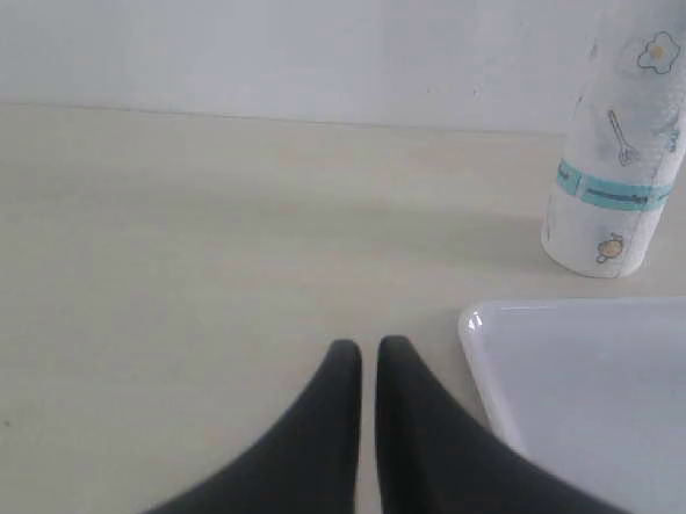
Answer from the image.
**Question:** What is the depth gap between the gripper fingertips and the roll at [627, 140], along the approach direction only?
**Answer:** Approximately 29.1 centimeters

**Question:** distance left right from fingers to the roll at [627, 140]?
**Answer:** Right: 17.3 centimeters

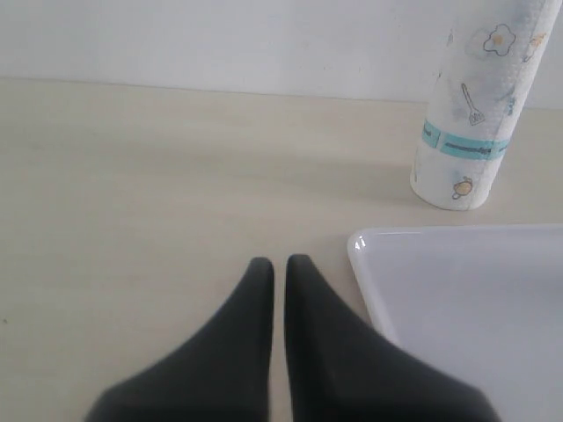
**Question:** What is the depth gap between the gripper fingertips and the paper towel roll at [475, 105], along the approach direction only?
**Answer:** Approximately 29.1 centimeters

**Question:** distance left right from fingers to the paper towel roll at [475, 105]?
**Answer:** Right: 17.3 centimeters

